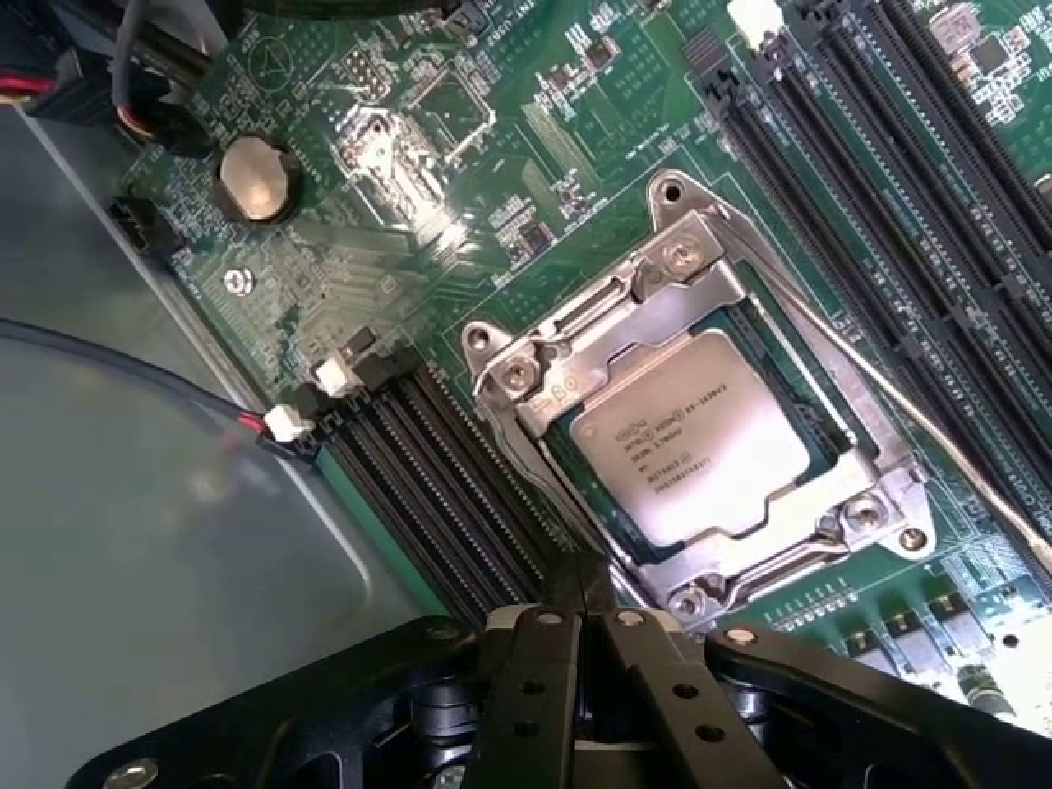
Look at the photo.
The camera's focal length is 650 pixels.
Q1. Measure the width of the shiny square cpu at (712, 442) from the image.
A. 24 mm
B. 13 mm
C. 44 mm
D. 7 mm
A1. C

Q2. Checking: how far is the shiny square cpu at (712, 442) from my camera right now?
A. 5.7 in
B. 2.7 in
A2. A

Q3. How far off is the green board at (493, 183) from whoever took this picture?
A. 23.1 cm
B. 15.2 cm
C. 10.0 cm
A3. B

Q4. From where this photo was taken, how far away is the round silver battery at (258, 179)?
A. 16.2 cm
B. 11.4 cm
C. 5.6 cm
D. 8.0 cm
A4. A

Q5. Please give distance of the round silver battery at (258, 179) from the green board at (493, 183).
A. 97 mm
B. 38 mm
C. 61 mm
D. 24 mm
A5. C

